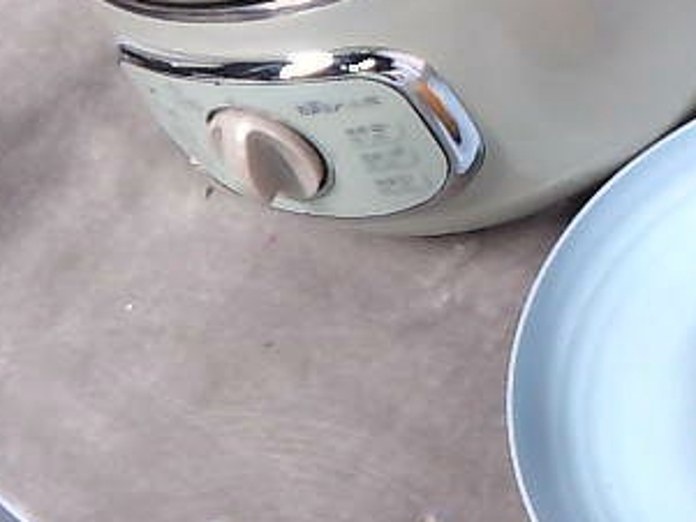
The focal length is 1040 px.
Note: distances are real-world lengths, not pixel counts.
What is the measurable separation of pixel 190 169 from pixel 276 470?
15.5 cm

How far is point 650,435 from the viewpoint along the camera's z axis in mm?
314

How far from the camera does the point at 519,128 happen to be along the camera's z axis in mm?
315

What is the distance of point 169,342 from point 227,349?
29 mm

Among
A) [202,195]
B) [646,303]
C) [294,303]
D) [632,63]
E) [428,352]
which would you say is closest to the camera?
[632,63]

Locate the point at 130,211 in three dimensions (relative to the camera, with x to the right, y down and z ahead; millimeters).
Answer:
(-95, -21, 470)

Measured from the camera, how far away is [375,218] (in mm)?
344

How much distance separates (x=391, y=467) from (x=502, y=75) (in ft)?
0.449

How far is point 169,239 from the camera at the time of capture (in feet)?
1.478

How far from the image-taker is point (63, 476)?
0.411 m

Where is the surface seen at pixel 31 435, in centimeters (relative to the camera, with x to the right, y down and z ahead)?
(-12.9, 7.1, 42.9)

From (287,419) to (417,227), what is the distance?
87 millimetres

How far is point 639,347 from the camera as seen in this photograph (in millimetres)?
329

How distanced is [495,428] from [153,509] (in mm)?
134

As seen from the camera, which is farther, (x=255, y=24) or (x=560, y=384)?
(x=560, y=384)

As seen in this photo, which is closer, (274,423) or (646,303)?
(646,303)

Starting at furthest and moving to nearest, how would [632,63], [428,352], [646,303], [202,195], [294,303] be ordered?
[202,195] → [294,303] → [428,352] → [646,303] → [632,63]

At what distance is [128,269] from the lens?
45.3 cm

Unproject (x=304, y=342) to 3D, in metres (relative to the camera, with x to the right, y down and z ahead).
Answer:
(-0.017, 0.031, 0.394)

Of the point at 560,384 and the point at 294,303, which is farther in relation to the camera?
the point at 294,303

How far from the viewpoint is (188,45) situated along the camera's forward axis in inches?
12.21

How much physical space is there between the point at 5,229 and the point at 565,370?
28.9cm

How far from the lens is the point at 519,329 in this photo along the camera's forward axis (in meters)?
0.327
